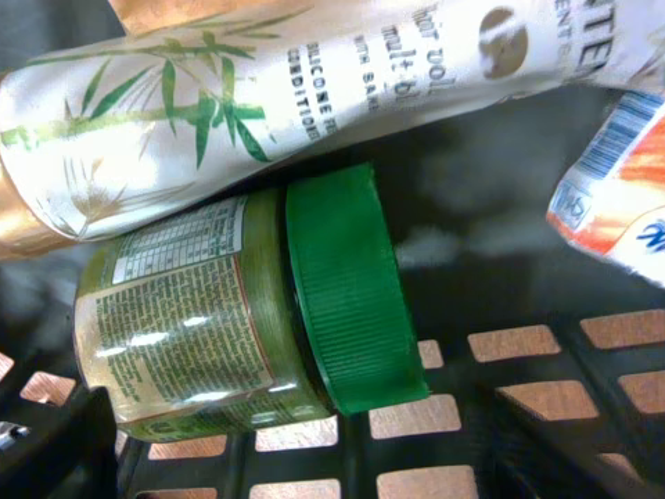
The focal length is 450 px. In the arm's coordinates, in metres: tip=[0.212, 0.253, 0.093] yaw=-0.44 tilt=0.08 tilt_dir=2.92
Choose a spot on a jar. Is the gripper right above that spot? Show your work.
Jar: at (244, 334)
Where the gripper would land: (292, 385)
Offset right in the picture ≈ -0.011 m
Offset up in the picture ≈ 0.011 m
Picture right, in the arm's axes = (cos(yaw), sin(yaw)) = (cos(-0.44), sin(-0.44)) = (0.905, -0.426)
Picture up, in the arm's axes = (-sin(yaw), cos(yaw)) = (0.426, 0.905)
Move = offset right × picture right + offset up × picture up = -0.011 × (0.905, -0.426) + 0.011 × (0.426, 0.905) = (-0.005, 0.015) m
New position = tip + move = (0.212, 0.253) + (-0.005, 0.015) = (0.207, 0.268) m
Length of the move = √((-0.005)² + 0.015²) = 0.016 m
Lined up (within 0.02 m)? 0.016 < 0.02, so yes
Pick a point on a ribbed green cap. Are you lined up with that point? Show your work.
Ribbed green cap: at (358, 325)
Where the gripper would land: (292, 385)
Offset right in the picture ≈ 0.014 m
Offset up in the picture ≈ 0.014 m
Picture right, in the arm's axes = (cos(yaw), sin(yaw)) = (cos(-0.44), sin(-0.44)) = (0.905, -0.426)
Picture up, in the arm's axes = (-sin(yaw), cos(yaw)) = (0.426, 0.905)
Move = offset right × picture right + offset up × picture up = 0.014 × (0.905, -0.426) + 0.014 × (0.426, 0.905) = (0.019, 0.007) m
New position = tip + move = (0.212, 0.253) + (0.019, 0.007) = (0.231, 0.260) m
Length of the move = √(0.019² + 0.007²) = 0.02025 m
Lined up (within 0.02 m)? 0.02025 ≥ 0.02, so no
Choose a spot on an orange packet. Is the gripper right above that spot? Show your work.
Orange packet: at (642, 209)
Where the gripper would land: (292, 385)
Offset right in the picture ≈ 0.094 m
Offset up in the picture ≈ 0.028 m
Picture right, in the arm's axes = (cos(yaw), sin(yaw)) = (cos(-0.44), sin(-0.44)) = (0.905, -0.426)
Picture up, in the arm's axes = (-sin(yaw), cos(yaw)) = (0.426, 0.905)
Move = offset right × picture right + offset up × picture up = 0.094 × (0.905, -0.426) + 0.028 × (0.426, 0.905) = (0.097, -0.015) m
New position = tip + move = (0.212, 0.253) + (0.097, -0.015) = (0.309, 0.238) m
Length of the move = √(0.097² + (-0.015)²) = 0.098 m
Lined up (within 0.02 m)? 0.098 ≥ 0.02, so no
